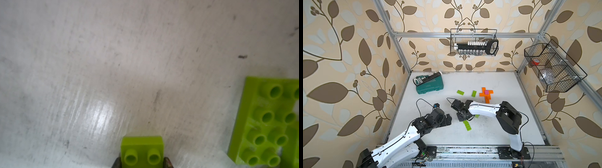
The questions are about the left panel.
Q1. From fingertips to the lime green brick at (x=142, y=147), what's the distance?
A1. 2.0 centimeters.

